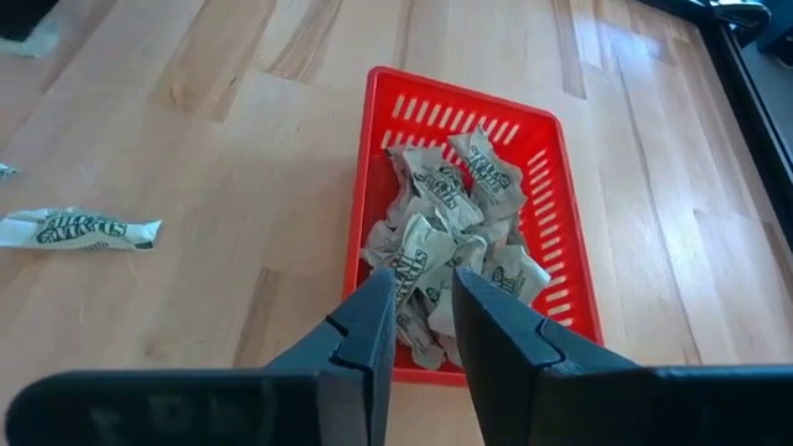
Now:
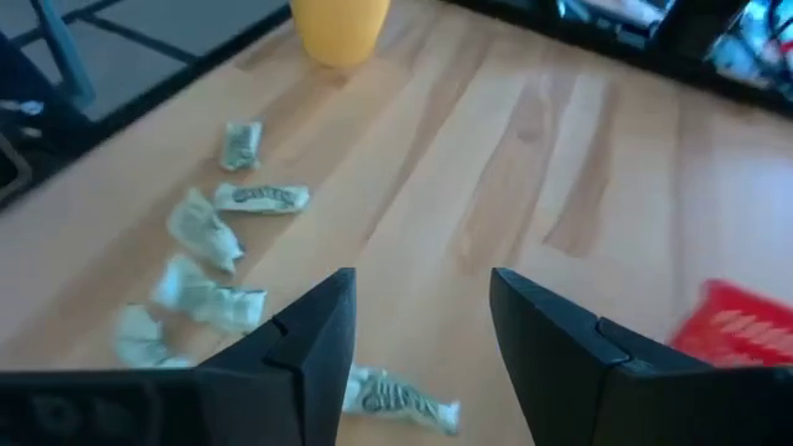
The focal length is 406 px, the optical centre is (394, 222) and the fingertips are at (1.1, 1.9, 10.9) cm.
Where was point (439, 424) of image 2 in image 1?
[128, 240]
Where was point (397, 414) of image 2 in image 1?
[77, 241]
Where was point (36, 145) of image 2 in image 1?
out of view
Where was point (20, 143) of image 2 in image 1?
out of view
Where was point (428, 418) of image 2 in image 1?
[114, 237]
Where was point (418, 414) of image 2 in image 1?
[102, 235]
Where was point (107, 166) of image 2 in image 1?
out of view
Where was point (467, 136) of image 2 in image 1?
out of view
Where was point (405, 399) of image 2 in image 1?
[88, 225]
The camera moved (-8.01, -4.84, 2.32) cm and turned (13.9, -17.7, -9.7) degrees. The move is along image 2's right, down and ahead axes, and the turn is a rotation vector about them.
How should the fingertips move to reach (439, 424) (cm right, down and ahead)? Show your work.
Match in image 1: (128, 240)
Lens distortion: small
With the camera's turn undone = (128, 240) rotated by (-13.9, 17.7, 9.7) degrees = (270, 301)
Disparity in x = 270 - 439 = -169 px
Pixels from centre = 270 - 394 = -124 px
Depth = (focal length * move right - pixels from centre * move ahead) / disparity = (406 * (-8.01) - (-124) * 2.32) / (-169) = (-3252.06 - (-287.68)) / (-169) = -2964.38 / (-169) = 17.5 cm
Right of the camera = (x - centre x) * depth / focal length = (439 - 394) * 17.5 / 406 = 1.9 cm
Down from the camera = (y - centre y) * depth / focal length = (424 - 222) * 17.5 / 406 = 8.7 cm
From the fingertips = (right, down, depth) - fingertips = (1.9, 8.7, 17.5) - (1.1, 1.9, 10.9) = (0.8, 6.8, 6.6) cm
Would closing now pinch that exact spot? no
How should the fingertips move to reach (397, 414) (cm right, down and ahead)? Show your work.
Match in image 1: (77, 241)
Lens distortion: small
With the camera's turn undone = (77, 241) rotated by (-13.9, 17.7, 9.7) degrees = (232, 294)
Disparity in x = 232 - 397 = -165 px
Pixels from centre = 232 - 394 = -162 px
Depth = (focal length * move right - pixels from centre * move ahead) / disparity = (406 * (-8.01) - (-162) * 2.32) / (-165) = (-3252.06 - (-375.84)) / (-165) = -2876.22 / (-165) = 17.4 cm
Right of the camera = (x - centre x) * depth / focal length = (397 - 394) * 17.4 / 406 = 0.1 cm
Down from the camera = (y - centre y) * depth / focal length = (414 - 222) * 17.4 / 406 = 8.2 cm
From the fingertips = (right, down, depth) - fingertips = (0.1, 8.2, 17.4) - (1.1, 1.9, 10.9) = (-1.0, 6.3, 6.5) cm
Would closing now pinch that exact spot? no
